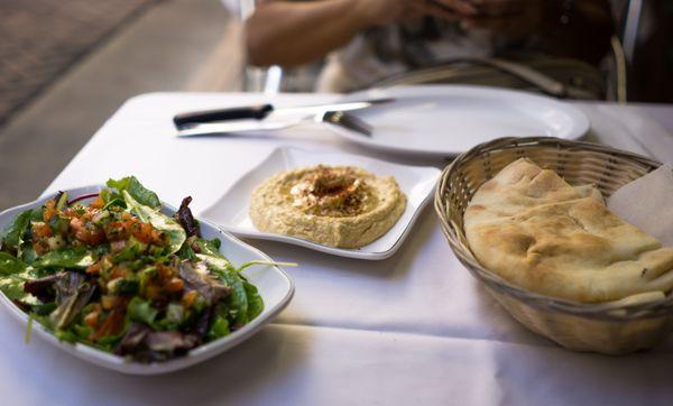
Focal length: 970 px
The actual length of the white dinner plate at <460, 119> is close to 24.6 centimetres.
Seen from the camera, the knife at <267, 111> lies at a depth of 93.5 centimetres.
The photo places the white dinner plate at <460, 119> at a depth of 93.8 centimetres.
The camera is separated from the woven basket at <532, 305> by 60.9 centimetres.
The actual length of the knife at <267, 111> is close to 21.1 centimetres.
